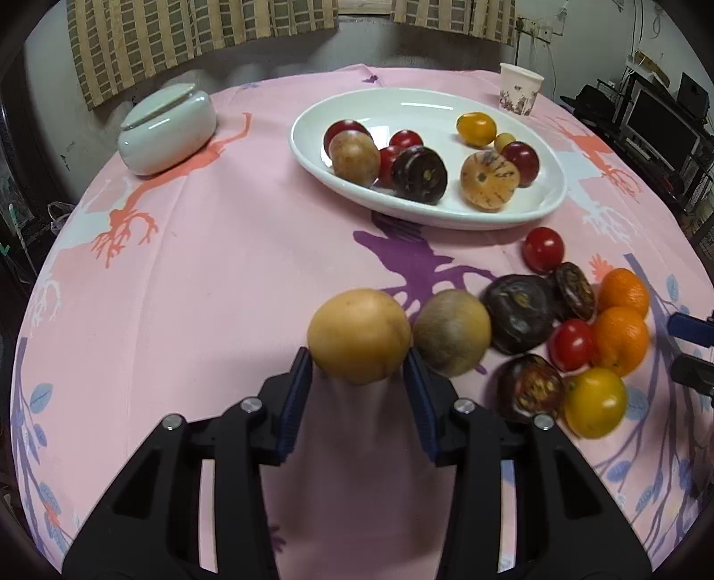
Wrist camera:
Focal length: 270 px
Input: If the greenish-brown fruit located at (452, 330) were shoved straight away from the white lidded ceramic jar located at (168, 127), which way would it slide in the camera's view, right or left?
Output: right
Input: In a mirror-image copy of this picture, where would the greenish-brown fruit located at (452, 330) be relative to the white lidded ceramic jar located at (168, 127): right or left?
Output: left
Input: If a ripple spread out evenly in all directions from the camera, which object would it pass first, the white lidded ceramic jar located at (168, 127) or the tan round fruit located at (359, 336)?
Output: the tan round fruit
